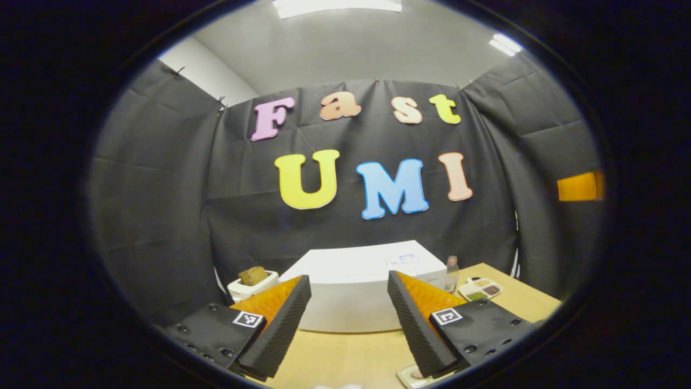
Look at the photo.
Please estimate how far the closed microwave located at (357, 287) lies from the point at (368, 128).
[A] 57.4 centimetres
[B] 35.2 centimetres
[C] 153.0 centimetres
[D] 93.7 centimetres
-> D
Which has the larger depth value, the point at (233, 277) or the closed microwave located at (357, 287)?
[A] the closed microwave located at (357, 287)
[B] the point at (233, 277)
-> B
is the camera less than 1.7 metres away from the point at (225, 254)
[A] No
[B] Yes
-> B
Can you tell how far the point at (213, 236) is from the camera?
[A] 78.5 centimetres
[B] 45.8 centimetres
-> A
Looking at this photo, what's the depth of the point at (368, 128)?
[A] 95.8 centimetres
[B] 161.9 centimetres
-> A
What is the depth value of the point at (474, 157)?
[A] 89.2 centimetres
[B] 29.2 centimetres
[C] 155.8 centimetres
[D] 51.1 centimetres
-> A
